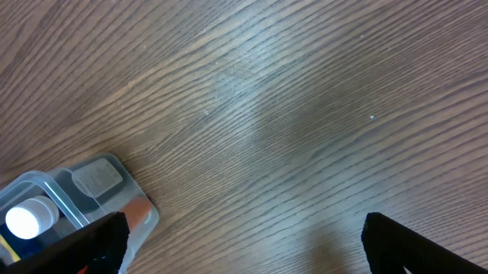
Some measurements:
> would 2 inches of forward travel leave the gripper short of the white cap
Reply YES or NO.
YES
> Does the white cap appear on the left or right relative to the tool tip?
The side of the gripper that the white cap is on is the left.
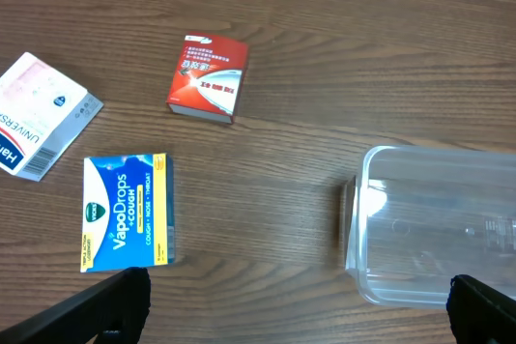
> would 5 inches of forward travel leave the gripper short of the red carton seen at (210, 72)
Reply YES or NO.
YES
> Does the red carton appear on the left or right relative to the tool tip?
The side of the gripper that the red carton is on is the left.
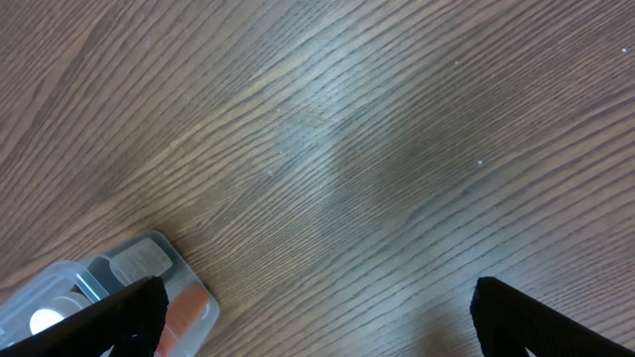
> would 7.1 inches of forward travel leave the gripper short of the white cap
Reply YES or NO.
NO
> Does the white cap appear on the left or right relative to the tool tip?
The side of the gripper that the white cap is on is the left.
